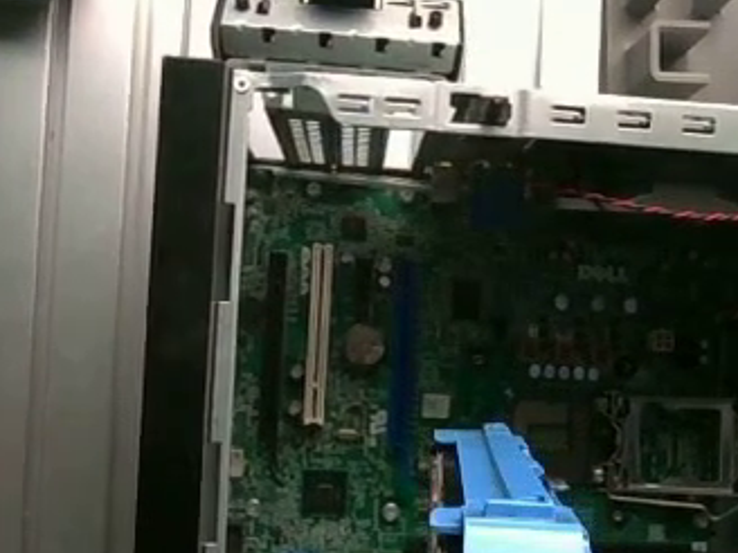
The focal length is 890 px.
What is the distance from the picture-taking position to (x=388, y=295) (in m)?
0.434

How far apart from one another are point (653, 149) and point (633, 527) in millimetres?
222

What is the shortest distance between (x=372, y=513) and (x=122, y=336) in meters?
0.151

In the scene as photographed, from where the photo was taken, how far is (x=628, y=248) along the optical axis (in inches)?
17.26

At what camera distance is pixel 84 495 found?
0.446 m

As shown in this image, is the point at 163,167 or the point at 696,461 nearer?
the point at 163,167

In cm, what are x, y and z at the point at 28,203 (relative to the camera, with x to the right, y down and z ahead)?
(-16.6, -3.5, 45.4)

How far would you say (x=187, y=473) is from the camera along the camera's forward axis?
0.904ft

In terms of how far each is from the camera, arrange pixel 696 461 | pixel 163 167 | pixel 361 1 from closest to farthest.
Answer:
pixel 163 167, pixel 361 1, pixel 696 461

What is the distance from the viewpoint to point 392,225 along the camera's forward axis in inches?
17.26

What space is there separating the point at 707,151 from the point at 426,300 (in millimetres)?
180

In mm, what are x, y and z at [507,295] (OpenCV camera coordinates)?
(69, 10, 436)

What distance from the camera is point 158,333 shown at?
277 millimetres

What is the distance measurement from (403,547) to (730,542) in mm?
166

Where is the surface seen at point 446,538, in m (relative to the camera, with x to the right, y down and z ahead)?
(0.012, 0.040, 0.133)

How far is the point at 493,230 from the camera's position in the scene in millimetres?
439

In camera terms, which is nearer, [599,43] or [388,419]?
[388,419]

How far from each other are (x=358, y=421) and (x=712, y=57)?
26.4 cm

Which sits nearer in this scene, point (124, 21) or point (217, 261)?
point (217, 261)

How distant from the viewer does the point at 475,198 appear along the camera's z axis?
426 millimetres

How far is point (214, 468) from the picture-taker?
11.10 inches

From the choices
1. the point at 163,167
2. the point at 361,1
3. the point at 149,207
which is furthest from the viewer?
the point at 149,207

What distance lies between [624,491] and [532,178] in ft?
0.625
